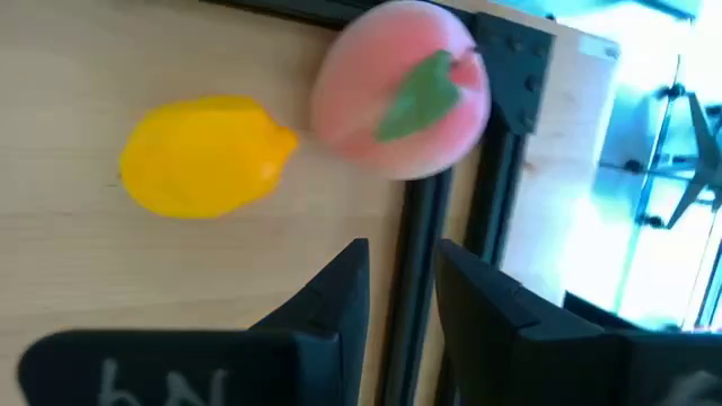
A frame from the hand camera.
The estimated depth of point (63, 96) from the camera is six inches.
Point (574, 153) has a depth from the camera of eleven inches.
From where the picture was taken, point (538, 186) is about ten inches away.
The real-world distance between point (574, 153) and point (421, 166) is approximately seven inches.
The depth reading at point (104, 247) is six inches.
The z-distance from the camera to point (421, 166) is six inches.
